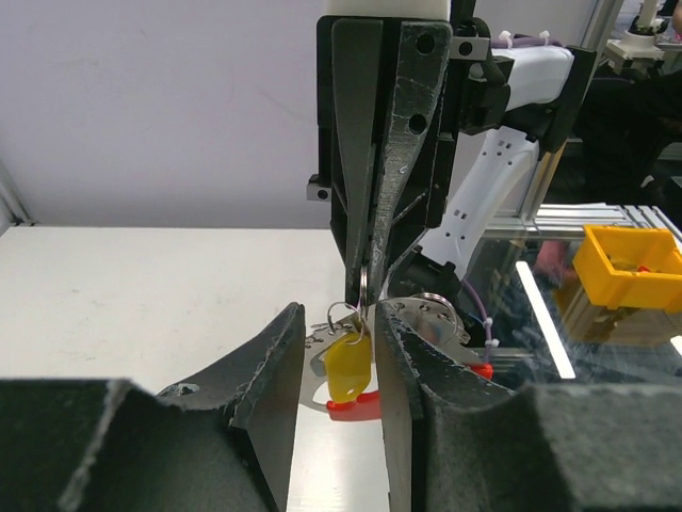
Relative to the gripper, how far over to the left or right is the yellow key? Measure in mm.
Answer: right 2
